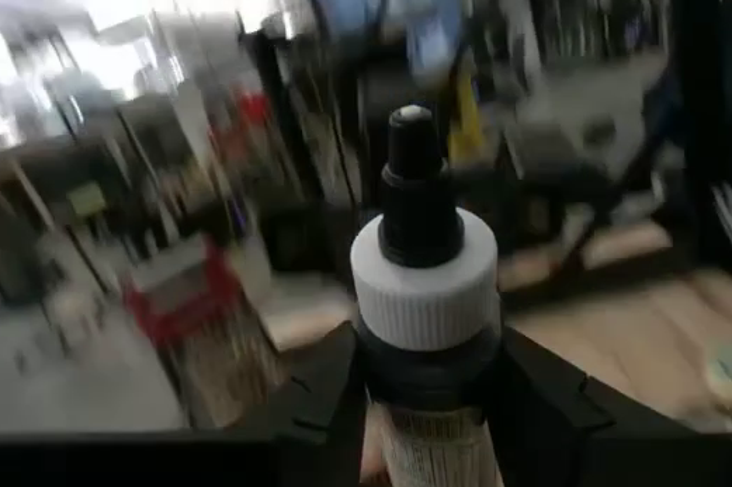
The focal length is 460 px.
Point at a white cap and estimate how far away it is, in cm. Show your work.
Position in the image: (429, 308)
Edges: (355, 288), (495, 275)
Apparent size = sqrt((495 - 355)^2 + (288 - 275)^2) = 141 px
Actual size: about 2.5 cm
Depth = focal length * actual size / apparent size = 460 * 2.5 / 141 = 8.2 cm
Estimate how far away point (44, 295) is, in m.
3.884
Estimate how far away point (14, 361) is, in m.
3.806
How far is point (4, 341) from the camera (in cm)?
383.7
